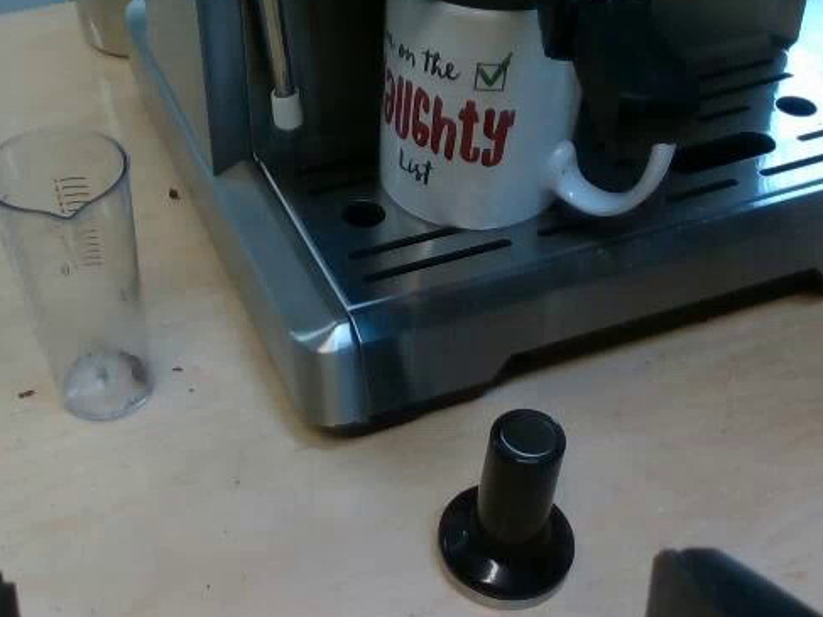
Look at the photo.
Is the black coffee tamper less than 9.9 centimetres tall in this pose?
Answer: Yes
